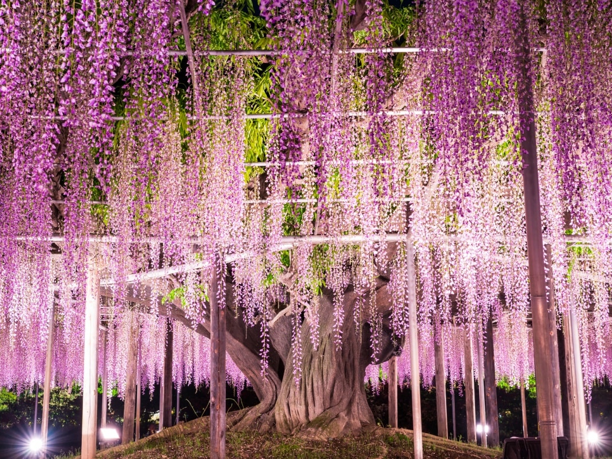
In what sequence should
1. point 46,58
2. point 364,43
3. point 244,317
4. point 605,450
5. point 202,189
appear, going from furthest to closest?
point 605,450
point 244,317
point 202,189
point 364,43
point 46,58

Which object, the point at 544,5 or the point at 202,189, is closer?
the point at 544,5

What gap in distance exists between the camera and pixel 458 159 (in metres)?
3.65

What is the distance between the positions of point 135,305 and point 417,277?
17.7 feet

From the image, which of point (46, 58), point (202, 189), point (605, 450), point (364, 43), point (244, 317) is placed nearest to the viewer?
point (46, 58)

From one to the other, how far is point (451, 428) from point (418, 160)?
42.8ft

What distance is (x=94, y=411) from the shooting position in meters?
7.22

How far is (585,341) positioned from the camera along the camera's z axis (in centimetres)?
977

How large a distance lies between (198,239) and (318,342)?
307cm

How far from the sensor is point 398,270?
7593mm

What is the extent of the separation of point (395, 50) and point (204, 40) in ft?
3.92

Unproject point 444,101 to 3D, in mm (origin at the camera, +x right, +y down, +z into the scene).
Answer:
(763, -708, 3644)

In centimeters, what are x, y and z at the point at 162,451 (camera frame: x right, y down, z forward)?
(-190, 295, 882)

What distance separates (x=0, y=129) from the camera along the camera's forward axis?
4211 millimetres

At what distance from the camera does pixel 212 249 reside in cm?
583

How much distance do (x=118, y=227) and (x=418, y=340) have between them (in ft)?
26.7

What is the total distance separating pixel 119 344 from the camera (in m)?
13.0

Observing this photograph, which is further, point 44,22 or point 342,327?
point 342,327

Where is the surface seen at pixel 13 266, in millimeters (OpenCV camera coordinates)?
(-2704, 346, 6173)

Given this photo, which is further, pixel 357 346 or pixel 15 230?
pixel 357 346

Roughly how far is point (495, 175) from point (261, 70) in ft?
6.99

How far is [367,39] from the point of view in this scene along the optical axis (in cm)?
362

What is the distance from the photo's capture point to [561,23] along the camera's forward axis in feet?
11.7
